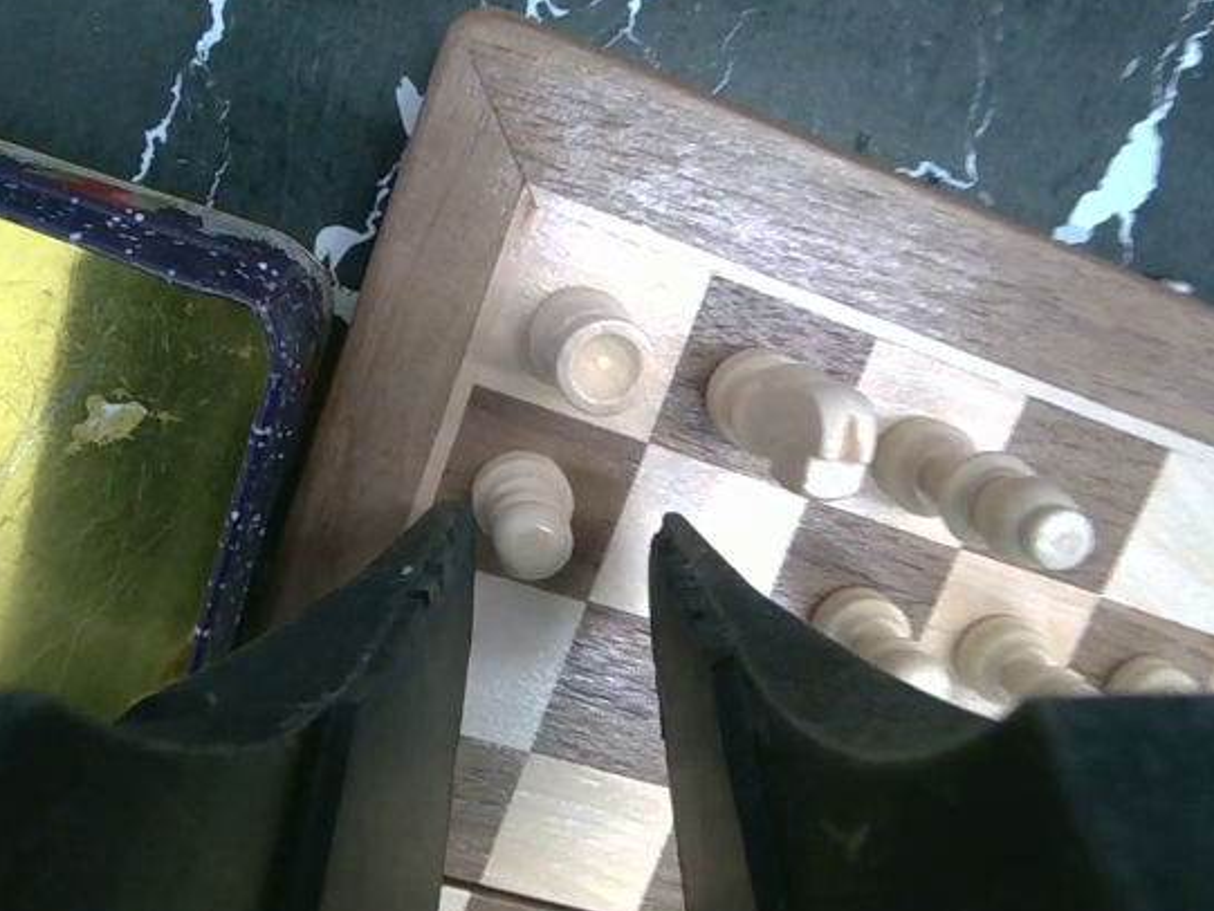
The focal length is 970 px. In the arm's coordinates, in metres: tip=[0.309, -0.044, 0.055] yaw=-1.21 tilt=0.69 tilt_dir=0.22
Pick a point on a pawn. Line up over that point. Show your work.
Pawn: at (521, 497)
Going straight down, the gripper lands at: (557, 530)
Offset right in the picture ~ -0.006 m
Offset up in the picture ~ 0.004 m
Picture right, in the arm's axes = (cos(yaw), sin(yaw)) = (cos(-1.21), sin(-1.21)) = (0.353, -0.936)
Picture up, in the arm's axes = (-sin(yaw), cos(yaw)) = (0.936, 0.353)
Move = offset right * picture right + offset up * picture up = -0.006 * (0.353, -0.936) + 0.004 * (0.936, 0.353) = (0.002, 0.007) m
Target = tip + move = (0.309, -0.044) + (0.002, 0.007) = (0.311, -0.037) m
Distance to move = sqrt(0.002**2 + 0.007**2) = 0.007 m
Lined up already (within 0.02 m)? 0.007 < 0.02, so yes
